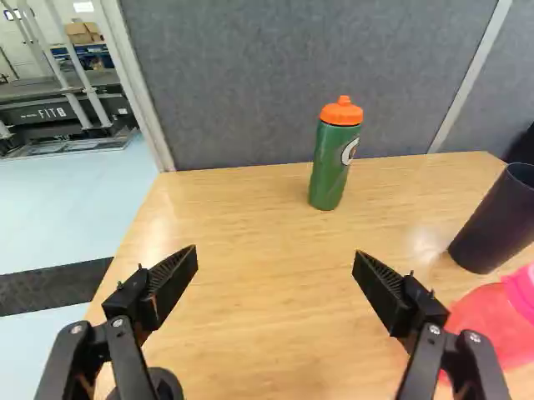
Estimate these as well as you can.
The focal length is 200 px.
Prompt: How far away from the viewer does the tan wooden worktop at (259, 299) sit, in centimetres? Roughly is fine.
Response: Approx. 30 cm.

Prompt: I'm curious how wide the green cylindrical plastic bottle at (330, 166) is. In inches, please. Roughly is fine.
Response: Approx. 3 in.

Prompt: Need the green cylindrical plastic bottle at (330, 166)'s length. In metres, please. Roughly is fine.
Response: Approx. 0.22 m.

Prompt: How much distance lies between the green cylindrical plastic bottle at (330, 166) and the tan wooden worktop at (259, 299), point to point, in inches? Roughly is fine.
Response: Approx. 10 in.

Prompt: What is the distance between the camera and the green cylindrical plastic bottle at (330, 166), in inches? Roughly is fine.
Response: Approx. 14 in.

